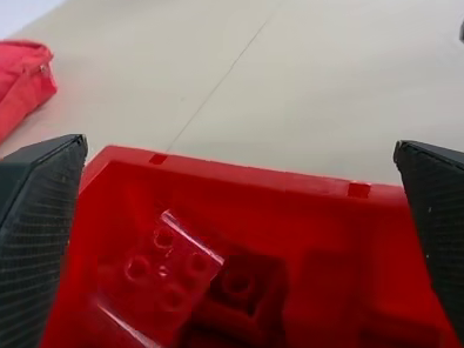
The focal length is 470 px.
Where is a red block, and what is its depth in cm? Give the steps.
Location: (242, 305)
Endpoints: (230, 336), (261, 255)
Size in the image = sqrt((261 - 230)**2 + (336 - 255)**2) = 87 px
Physical size ~ 3.5 cm
Distance = focal length * physical size / size in the image = 470 * 3.5 / 87 = 18.9 cm
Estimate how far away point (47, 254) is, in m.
0.08
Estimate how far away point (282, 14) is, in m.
0.57
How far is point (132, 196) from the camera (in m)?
0.23
